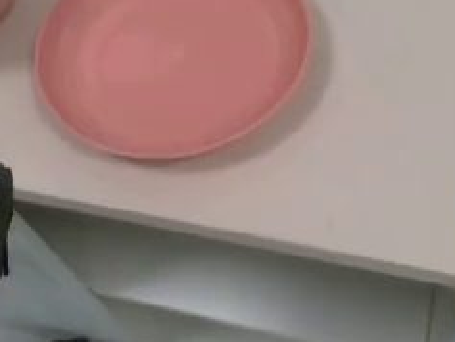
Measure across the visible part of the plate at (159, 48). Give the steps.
Physical size: about 18.0 cm
Endpoints: (35, 48), (310, 48)
Size in the image = 310 - 35 = 275 px
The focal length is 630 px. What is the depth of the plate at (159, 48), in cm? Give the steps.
Distance = focal length * physical size / size in the image = 630 * 18.0 / 275 = 41.2 cm
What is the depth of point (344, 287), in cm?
72.0
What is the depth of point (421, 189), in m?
0.370
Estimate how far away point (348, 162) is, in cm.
38.3
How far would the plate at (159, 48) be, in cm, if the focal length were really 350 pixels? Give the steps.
Distance = focal length * physical size / size in the image = 350 * 18.0 / 275 = 22.9 cm
